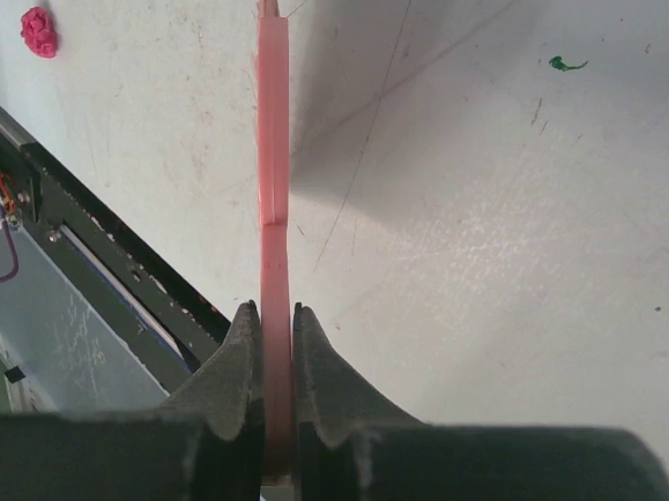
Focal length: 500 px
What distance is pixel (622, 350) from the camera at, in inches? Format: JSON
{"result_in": 8.3}

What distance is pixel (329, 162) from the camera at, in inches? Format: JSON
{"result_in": 10.6}

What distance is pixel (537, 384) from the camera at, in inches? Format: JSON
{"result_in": 9.4}

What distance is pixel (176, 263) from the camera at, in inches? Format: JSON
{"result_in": 15.6}

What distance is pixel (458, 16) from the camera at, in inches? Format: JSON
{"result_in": 8.1}

